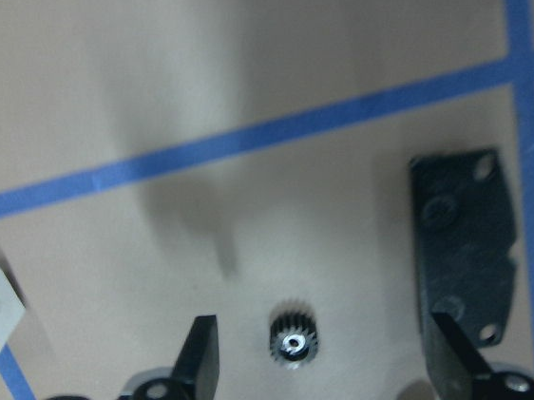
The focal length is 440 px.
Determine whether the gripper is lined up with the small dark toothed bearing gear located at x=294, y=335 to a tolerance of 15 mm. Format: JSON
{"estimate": false}

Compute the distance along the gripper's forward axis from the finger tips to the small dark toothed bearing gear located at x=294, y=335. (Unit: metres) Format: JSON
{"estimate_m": 0.054}

